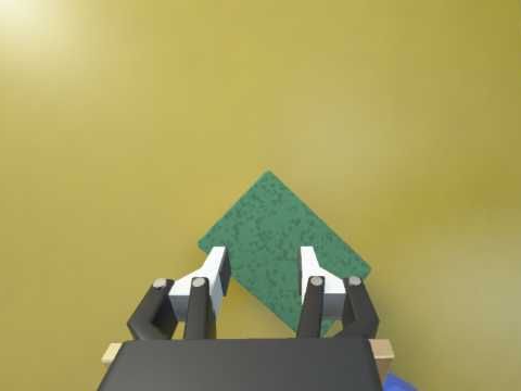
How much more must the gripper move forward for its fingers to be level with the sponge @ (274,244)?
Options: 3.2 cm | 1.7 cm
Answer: 3.2 cm
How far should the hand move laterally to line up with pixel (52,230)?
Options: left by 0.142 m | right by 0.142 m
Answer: left by 0.142 m
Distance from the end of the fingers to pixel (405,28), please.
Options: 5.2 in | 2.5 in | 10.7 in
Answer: 10.7 in
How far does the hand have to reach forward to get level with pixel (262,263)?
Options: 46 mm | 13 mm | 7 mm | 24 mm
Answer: 24 mm
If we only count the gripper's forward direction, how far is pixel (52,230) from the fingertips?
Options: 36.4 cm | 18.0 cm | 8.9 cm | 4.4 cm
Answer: 4.4 cm
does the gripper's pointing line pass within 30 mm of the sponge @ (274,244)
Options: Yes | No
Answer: Yes
